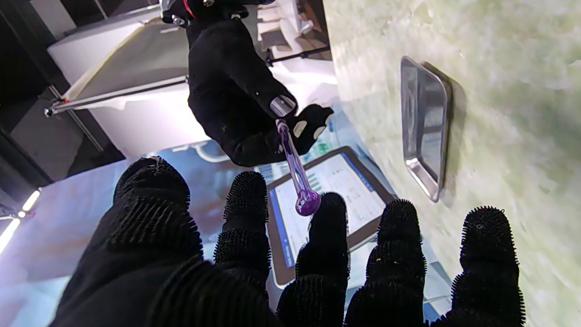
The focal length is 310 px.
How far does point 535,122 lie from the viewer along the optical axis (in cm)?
25.6

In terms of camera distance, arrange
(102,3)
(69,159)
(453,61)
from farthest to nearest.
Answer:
(102,3), (69,159), (453,61)

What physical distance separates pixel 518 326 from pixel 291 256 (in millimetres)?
736

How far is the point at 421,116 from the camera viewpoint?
0.446 m

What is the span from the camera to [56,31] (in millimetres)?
3601

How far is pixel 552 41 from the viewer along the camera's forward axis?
0.223 m

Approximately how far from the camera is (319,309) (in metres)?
0.109

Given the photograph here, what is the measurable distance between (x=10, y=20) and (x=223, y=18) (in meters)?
3.955

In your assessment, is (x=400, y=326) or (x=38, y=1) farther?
(x=38, y=1)

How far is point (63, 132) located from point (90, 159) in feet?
1.194

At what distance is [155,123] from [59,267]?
2.199 m

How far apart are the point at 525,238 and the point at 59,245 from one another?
1410 mm

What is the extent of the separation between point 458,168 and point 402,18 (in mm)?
236

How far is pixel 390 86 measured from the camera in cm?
56.5

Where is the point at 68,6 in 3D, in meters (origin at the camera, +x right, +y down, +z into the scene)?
(-2.795, -1.975, 3.943)

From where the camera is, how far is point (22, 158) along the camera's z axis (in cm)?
259.0

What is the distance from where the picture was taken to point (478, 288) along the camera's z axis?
10.5 cm

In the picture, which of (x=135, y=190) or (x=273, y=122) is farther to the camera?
(x=273, y=122)

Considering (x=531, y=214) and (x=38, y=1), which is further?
(x=38, y=1)

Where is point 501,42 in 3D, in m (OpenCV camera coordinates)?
(0.194, -0.111, 0.272)

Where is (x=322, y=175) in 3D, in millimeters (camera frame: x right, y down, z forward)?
(111, 40, 1036)

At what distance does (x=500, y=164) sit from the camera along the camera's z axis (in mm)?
313

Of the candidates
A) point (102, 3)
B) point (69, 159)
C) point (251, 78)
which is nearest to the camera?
point (251, 78)
